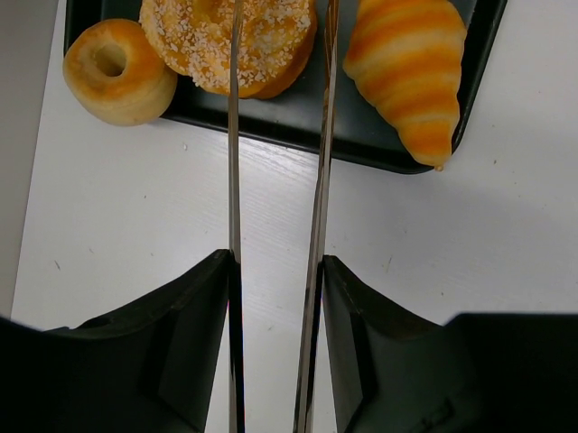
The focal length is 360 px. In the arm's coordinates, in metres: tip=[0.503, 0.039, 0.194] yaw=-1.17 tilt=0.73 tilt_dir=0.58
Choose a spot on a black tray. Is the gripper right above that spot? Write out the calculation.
Black tray: at (307, 126)
Where the gripper would land: (313, 207)
Error right in the image ≈ -0.006 m
Error up in the image ≈ 0.070 m
Image right, in the arm's axes = (cos(yaw), sin(yaw)) = (cos(-1.17), sin(-1.17)) = (0.390, -0.921)
Image up, in the arm's axes = (-sin(yaw), cos(yaw)) = (0.921, 0.390)
Move = error right * image right + error up * image up = -0.006 * (0.390, -0.921) + 0.070 * (0.921, 0.390) = (0.062, 0.033) m
New position = tip + move = (0.503, 0.039) + (0.062, 0.033) = (0.565, 0.072) m
Distance to move = sqrt(0.062^2 + 0.033^2) = 0.070 m
Lined up (within 0.02 m)? 0.070 >= 0.02, so no
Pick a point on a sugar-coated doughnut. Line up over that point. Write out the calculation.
Sugar-coated doughnut: at (271, 36)
Where the gripper would land: (313, 207)
Error right in the image ≈ -0.022 m
Error up in the image ≈ 0.119 m
Image right, in the arm's axes = (cos(yaw), sin(yaw)) = (cos(-1.17), sin(-1.17)) = (0.390, -0.921)
Image up, in the arm's axes = (-sin(yaw), cos(yaw)) = (0.921, 0.390)
Move = error right * image right + error up * image up = -0.022 * (0.390, -0.921) + 0.119 * (0.921, 0.390) = (0.101, 0.067) m
New position = tip + move = (0.503, 0.039) + (0.101, 0.067) = (0.604, 0.106) m
Distance to move = sqrt(0.101^2 + 0.067^2) = 0.121 m
Lined up to begin with (within 0.02 m)? 0.121 >= 0.02, so no
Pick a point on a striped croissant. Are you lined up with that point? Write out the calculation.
Striped croissant: at (411, 72)
Where the gripper would land: (313, 207)
Error right in the image ≈ 0.069 m
Error up in the image ≈ 0.100 m
Image right, in the arm's axes = (cos(yaw), sin(yaw)) = (cos(-1.17), sin(-1.17)) = (0.390, -0.921)
Image up, in the arm's axes = (-sin(yaw), cos(yaw)) = (0.921, 0.390)
Move = error right * image right + error up * image up = 0.069 * (0.390, -0.921) + 0.100 * (0.921, 0.390) = (0.119, -0.025) m
New position = tip + move = (0.503, 0.039) + (0.119, -0.025) = (0.622, 0.014) m
Distance to move = sqrt(0.119^2 + (-0.025)^2) = 0.122 m
Lined up (within 0.02 m)? 0.122 >= 0.02, so no
